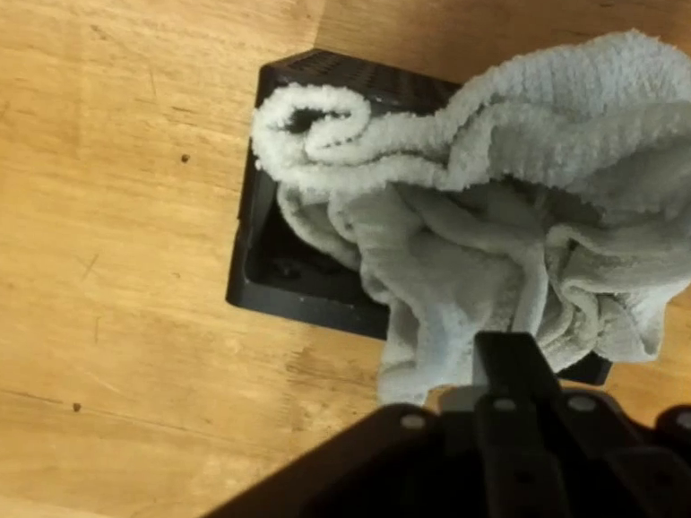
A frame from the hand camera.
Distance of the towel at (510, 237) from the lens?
Estimated at 20.1 centimetres.
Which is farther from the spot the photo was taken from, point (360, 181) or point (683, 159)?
Point (360, 181) lies farther out.
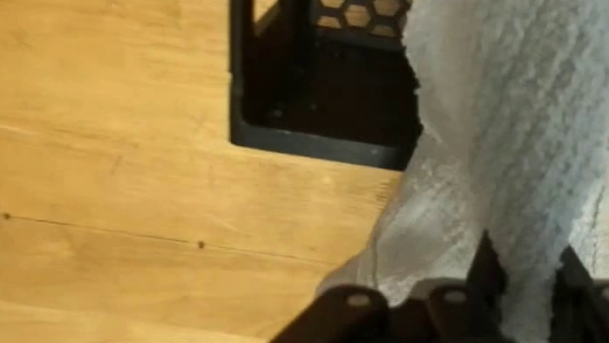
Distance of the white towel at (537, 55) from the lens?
Estimated at 12.9 centimetres.
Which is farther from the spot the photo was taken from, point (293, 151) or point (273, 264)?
Point (273, 264) lies farther out.
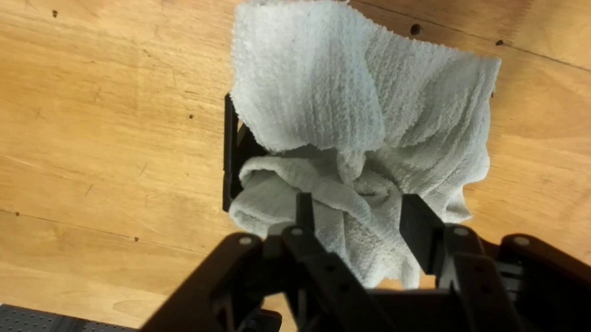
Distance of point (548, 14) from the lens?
Estimated at 29.4 centimetres.
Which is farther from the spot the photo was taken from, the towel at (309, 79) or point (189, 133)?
Point (189, 133) lies farther out.
